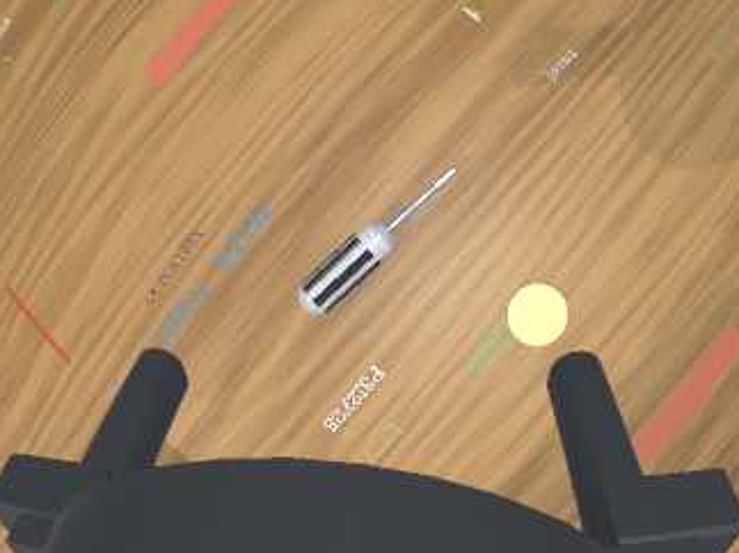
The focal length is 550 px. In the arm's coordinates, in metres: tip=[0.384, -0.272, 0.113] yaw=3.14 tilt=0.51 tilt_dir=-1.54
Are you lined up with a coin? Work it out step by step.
Coin: pixel (536, 314)
Spot straight below the gripper: (397, 314)
Offset right in the picture: about 0.057 m
Offset up in the picture: about 0.001 m
Picture right, in the arm's axes = (cos(yaw), sin(yaw)) = (cos(3.14), sin(3.14)) = (-1.000, 0.002)
Picture up, in the arm's axes = (-sin(yaw), cos(yaw)) = (-0.002, -1.000)
Move = offset right * picture right + offset up * picture up = 0.057 * (-1.000, 0.002) + 0.001 * (-0.002, -1.000) = (-0.057, -0.001) m
New position = tip + move = (0.384, -0.272) + (-0.057, -0.001) = (0.327, -0.273) m
Distance to move = sqrt((-0.057)^2 + (-0.001)^2) = 0.057 m
Lined up (within 0.02 m)? 0.057 >= 0.02, so no
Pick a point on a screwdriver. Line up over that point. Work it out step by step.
Screwdriver: pixel (355, 259)
Spot straight below the gripper: (397, 314)
Offset right in the picture: about -0.015 m
Offset up in the picture: about 0.023 m
Picture right, in the arm's axes = (cos(yaw), sin(yaw)) = (cos(3.14), sin(3.14)) = (-1.000, 0.002)
Picture up, in the arm's axes = (-sin(yaw), cos(yaw)) = (-0.002, -1.000)
Move = offset right * picture right + offset up * picture up = -0.015 * (-1.000, 0.002) + 0.023 * (-0.002, -1.000) = (0.015, -0.023) m
New position = tip + move = (0.384, -0.272) + (0.015, -0.023) = (0.399, -0.295) m
Distance to move = sqrt(0.015^2 + (-0.023)^2) = 0.027 m
Lined up to begin with (within 0.02 m)? 0.027 >= 0.02, so no
